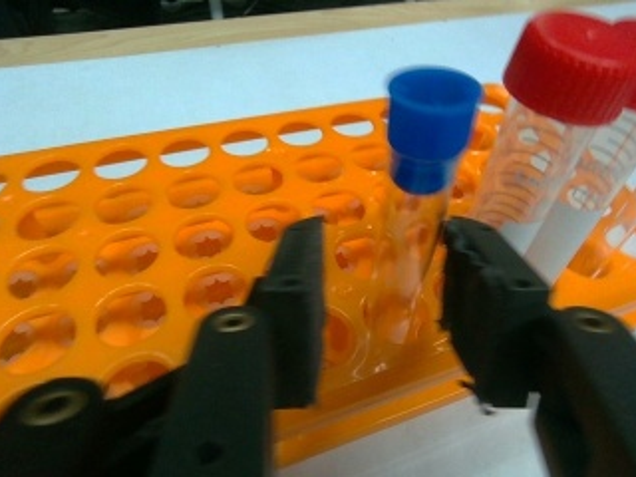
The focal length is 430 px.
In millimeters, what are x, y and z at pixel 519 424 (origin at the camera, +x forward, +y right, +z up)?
(146, 71, -65)

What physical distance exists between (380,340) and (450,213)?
0.193 feet

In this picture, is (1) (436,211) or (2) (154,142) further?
(2) (154,142)

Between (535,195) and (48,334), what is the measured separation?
0.423ft

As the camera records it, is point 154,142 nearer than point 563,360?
No

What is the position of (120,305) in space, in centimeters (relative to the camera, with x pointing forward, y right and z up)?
(12.6, -5.6, -1.9)

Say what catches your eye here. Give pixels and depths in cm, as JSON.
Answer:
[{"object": "rack", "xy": [126, 227], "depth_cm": 14.2}, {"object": "blue-capped tube", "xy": [426, 130], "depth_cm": 6.9}]

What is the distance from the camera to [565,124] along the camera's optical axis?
2.71 inches

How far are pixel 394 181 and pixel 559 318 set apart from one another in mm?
38

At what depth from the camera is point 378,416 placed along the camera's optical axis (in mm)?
134

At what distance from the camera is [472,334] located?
0.079 meters

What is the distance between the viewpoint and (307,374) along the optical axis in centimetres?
8.1

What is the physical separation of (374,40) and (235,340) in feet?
1.094

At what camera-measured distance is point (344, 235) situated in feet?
0.460

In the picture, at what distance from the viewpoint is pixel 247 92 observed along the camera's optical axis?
0.288 metres

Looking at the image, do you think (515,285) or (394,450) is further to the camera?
(394,450)

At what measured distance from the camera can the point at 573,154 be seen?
0.075m

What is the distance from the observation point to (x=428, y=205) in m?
0.086
